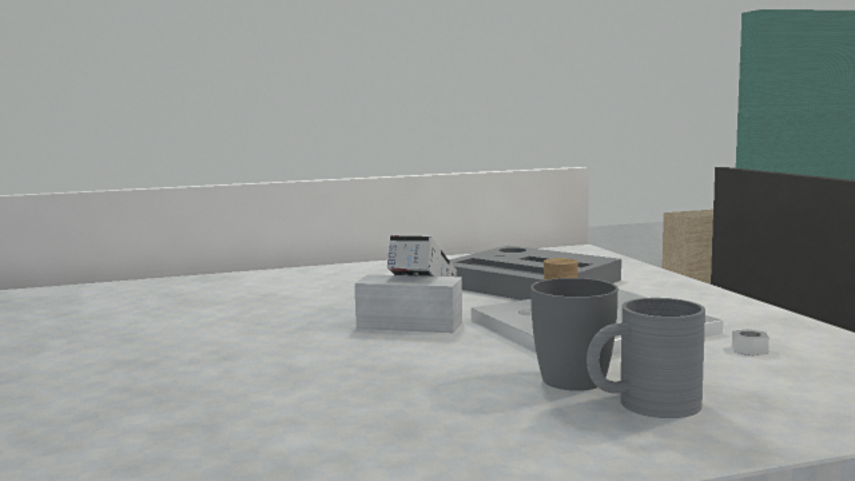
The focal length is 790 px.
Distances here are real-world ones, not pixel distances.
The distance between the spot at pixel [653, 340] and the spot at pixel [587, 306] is 69 millimeters.
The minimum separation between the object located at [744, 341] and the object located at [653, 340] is 139 millimeters.
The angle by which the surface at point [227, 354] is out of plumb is 90°.
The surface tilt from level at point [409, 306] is 90°.
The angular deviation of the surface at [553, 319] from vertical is 3°.
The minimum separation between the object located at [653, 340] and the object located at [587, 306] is 16 millimeters.
